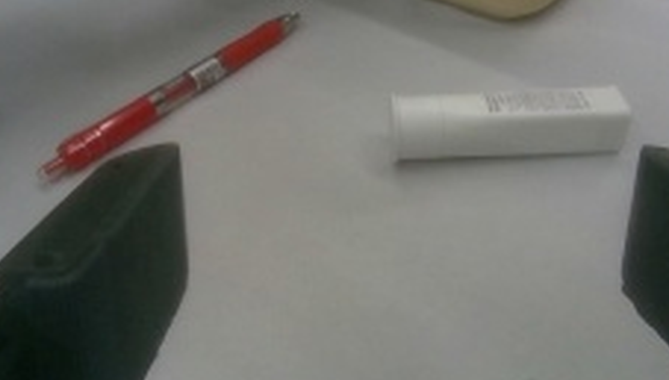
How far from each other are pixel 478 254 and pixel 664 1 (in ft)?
0.669

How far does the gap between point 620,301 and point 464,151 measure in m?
0.076

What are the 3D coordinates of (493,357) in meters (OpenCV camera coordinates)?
(0.046, 0.048, 0.189)

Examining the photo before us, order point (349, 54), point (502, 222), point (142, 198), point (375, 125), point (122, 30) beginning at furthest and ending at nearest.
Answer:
point (122, 30) → point (349, 54) → point (375, 125) → point (502, 222) → point (142, 198)

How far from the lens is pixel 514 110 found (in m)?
0.235

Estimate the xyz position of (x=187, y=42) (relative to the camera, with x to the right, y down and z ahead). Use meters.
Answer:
(-0.077, -0.077, 0.330)

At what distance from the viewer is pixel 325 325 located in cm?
20.2

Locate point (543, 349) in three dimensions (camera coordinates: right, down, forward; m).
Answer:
(0.061, 0.046, 0.189)

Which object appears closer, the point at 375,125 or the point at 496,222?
the point at 496,222

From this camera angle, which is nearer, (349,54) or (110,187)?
(110,187)

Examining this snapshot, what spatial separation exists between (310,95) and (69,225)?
0.719ft

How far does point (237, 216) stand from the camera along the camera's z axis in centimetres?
23.8

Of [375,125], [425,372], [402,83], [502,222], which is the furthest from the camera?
[402,83]

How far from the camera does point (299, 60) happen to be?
310mm

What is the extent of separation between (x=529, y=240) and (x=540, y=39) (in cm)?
13.0

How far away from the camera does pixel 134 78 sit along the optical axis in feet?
1.015

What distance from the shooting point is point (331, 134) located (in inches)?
10.52

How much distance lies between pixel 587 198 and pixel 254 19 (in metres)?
0.201

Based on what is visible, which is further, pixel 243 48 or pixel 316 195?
pixel 243 48

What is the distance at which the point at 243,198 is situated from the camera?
9.63 inches

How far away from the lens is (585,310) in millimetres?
197

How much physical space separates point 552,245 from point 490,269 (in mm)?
24

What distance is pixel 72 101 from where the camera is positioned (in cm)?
30.0
